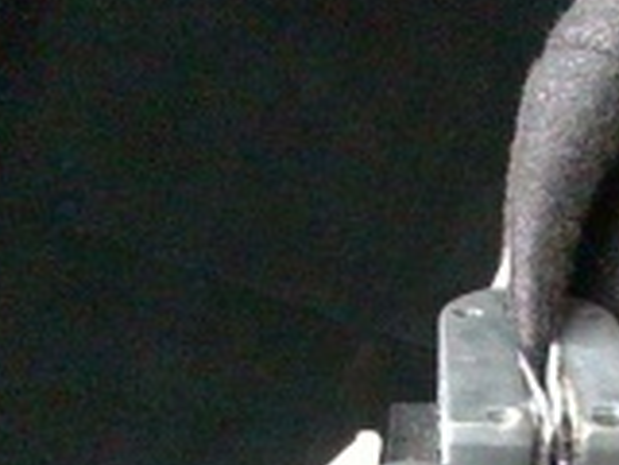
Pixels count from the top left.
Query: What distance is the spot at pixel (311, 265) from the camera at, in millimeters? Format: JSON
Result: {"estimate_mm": 1272}
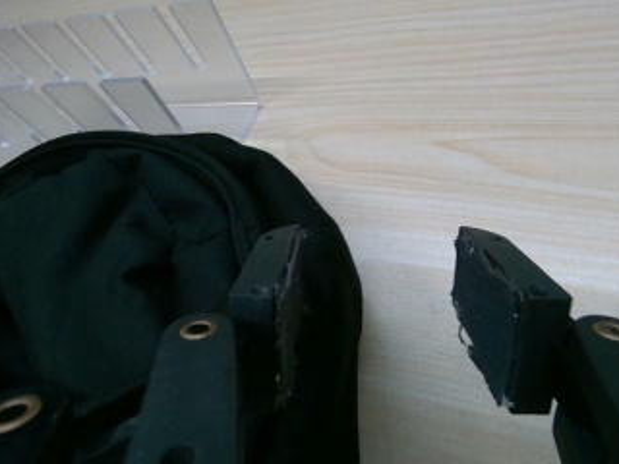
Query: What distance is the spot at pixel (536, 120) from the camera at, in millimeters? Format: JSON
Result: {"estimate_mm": 191}
